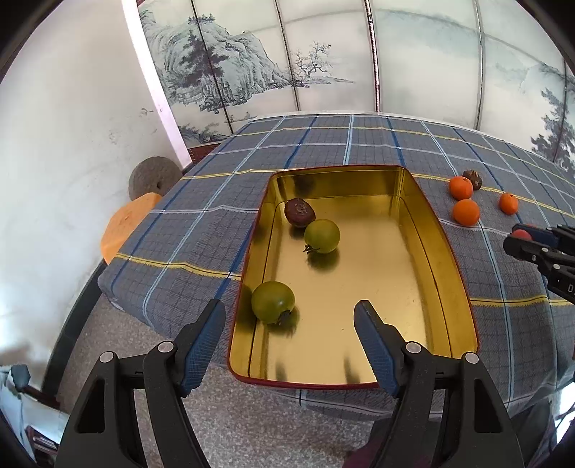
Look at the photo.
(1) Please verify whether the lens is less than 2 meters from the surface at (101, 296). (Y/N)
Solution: Y
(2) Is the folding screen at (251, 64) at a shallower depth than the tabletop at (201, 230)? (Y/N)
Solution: N
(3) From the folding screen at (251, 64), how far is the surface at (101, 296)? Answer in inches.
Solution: 69.1 inches
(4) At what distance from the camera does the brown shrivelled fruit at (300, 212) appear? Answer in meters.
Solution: 0.250 meters
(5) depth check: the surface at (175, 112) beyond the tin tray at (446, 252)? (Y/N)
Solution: Y
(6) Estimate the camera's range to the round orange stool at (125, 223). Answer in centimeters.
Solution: 69.0 centimeters
